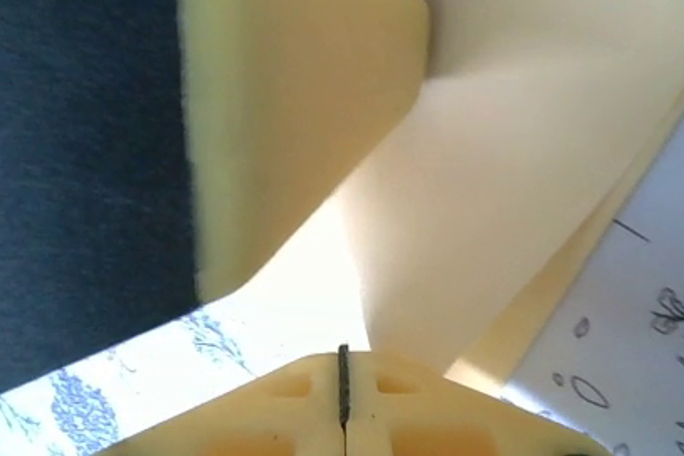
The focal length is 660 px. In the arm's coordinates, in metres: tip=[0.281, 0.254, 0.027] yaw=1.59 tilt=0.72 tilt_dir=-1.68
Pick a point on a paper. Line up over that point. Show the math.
Paper: at (548, 83)
Where the gripper would land: (409, 327)
Offset right in the image ≈ 0.019 m
Offset up in the image ≈ 0.044 m
Image right, in the arm's axes = (cos(yaw), sin(yaw)) = (cos(1.59), sin(1.59)) = (-0.019, 1.000)
Image up, in the arm's axes = (-sin(yaw), cos(yaw)) = (-1.000, -0.019)
Move = offset right × image right + offset up × image up = 0.019 × (-0.019, 1.000) + 0.044 × (-1.000, -0.019) = (-0.044, 0.018) m
Target = tip + move = (0.281, 0.254) + (-0.044, 0.018) = (0.237, 0.272) m
Length of the move = √((-0.044)² + 0.018²) = 0.048 m
Lined up to begin with (within 0.02 m)? 0.048 ≥ 0.02, so no
